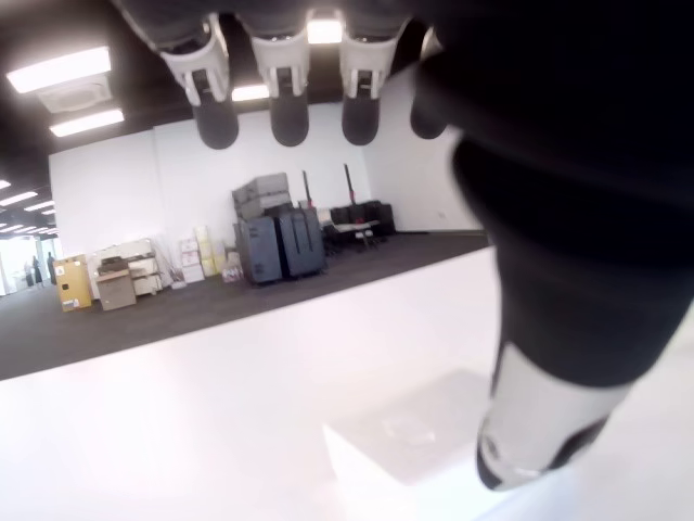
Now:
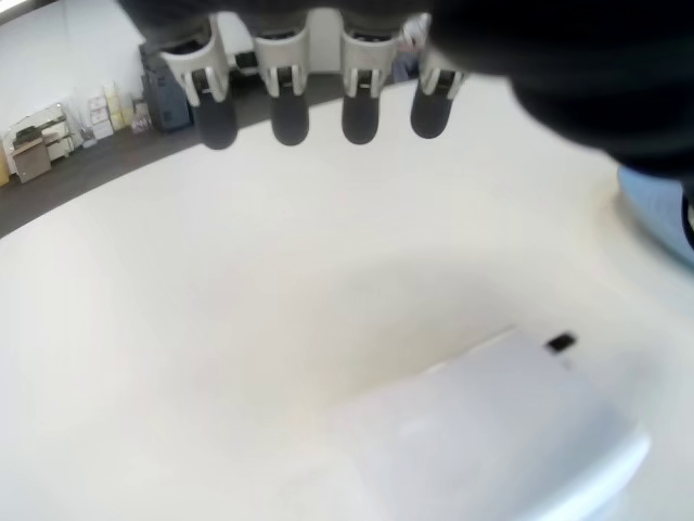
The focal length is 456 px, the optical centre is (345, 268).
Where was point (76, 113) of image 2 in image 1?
[166, 252]
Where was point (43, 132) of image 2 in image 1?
[130, 265]
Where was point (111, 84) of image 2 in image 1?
[203, 228]
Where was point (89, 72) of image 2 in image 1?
[180, 211]
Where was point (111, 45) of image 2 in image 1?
[203, 186]
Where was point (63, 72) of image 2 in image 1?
[153, 206]
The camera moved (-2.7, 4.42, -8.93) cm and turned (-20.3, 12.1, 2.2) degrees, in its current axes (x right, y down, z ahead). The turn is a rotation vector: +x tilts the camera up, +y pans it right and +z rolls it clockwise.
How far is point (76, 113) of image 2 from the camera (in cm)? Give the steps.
Match in image 1: (166, 252)
Lens distortion: too large to triangulate
Depth ~ 419.4 cm
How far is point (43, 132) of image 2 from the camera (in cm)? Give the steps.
Match in image 1: (130, 265)
Lens distortion: too large to triangulate
Depth ~ 400.8 cm
